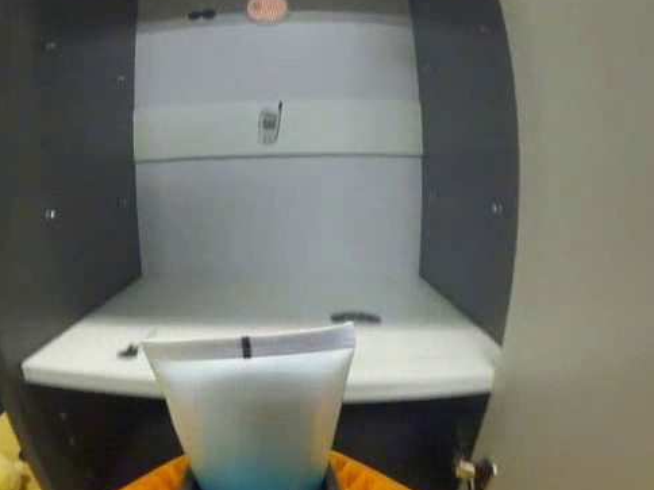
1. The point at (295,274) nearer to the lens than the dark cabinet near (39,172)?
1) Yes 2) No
2
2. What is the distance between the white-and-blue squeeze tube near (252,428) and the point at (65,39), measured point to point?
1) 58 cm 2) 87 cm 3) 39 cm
3
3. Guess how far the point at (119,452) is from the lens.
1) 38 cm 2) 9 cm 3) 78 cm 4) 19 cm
1
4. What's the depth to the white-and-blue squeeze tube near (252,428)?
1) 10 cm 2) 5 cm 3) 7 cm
1
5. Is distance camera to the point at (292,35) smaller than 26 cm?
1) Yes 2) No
2
